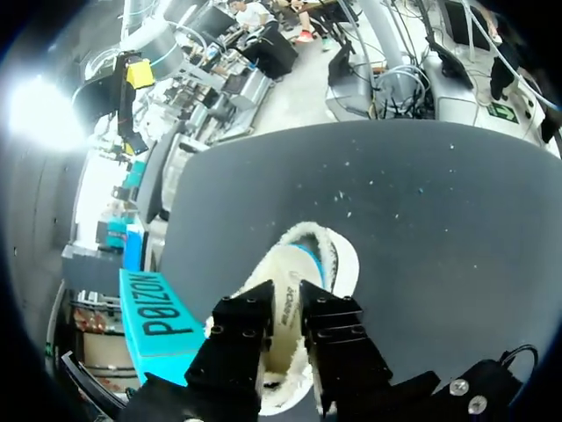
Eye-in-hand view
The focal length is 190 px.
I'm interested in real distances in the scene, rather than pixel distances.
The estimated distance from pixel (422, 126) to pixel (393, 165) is 7 centimeters.
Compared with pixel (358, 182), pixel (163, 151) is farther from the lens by 82 centimeters.
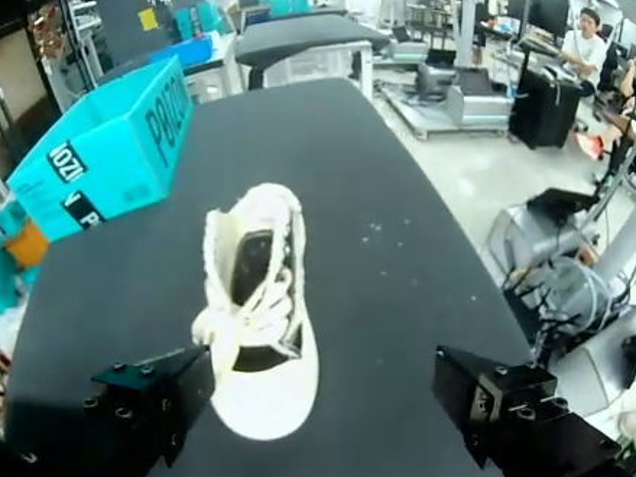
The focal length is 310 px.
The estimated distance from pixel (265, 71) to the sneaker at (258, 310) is 134 centimeters.
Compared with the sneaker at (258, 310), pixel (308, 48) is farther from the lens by 93 centimeters.
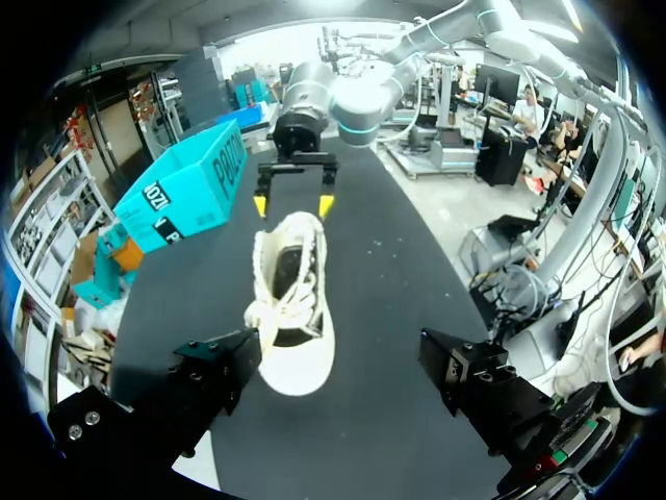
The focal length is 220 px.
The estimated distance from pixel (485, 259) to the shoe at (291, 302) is 98 centimeters.
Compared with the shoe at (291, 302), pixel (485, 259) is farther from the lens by 65 centimeters.
